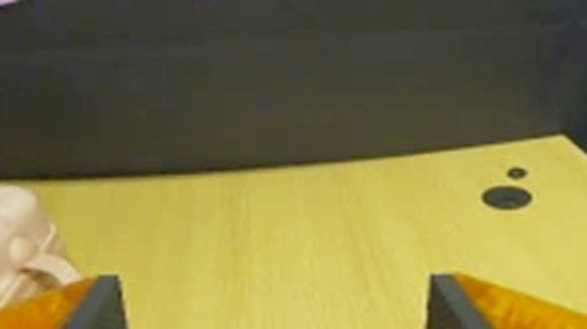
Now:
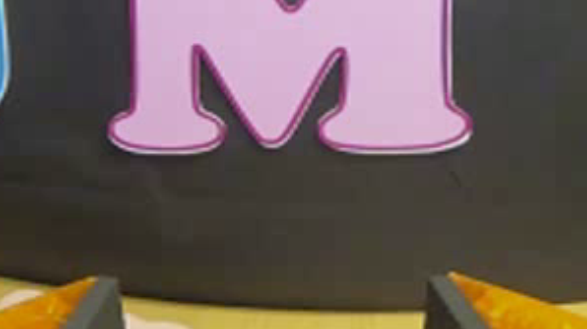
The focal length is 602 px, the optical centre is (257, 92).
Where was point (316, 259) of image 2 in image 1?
[151, 103]
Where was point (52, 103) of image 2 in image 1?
out of view
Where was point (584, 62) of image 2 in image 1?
out of view
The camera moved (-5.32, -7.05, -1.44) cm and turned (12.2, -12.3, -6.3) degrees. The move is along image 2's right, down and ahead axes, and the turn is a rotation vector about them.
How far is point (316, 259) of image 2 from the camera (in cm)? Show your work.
Same point in image 1: (151, 103)
Lens distortion: too large to triangulate
Estimated depth ≈ 67.0 cm
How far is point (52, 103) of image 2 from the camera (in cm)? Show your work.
Same point in image 1: out of view, so can't triangulate
Estimated depth ≈ 65.8 cm
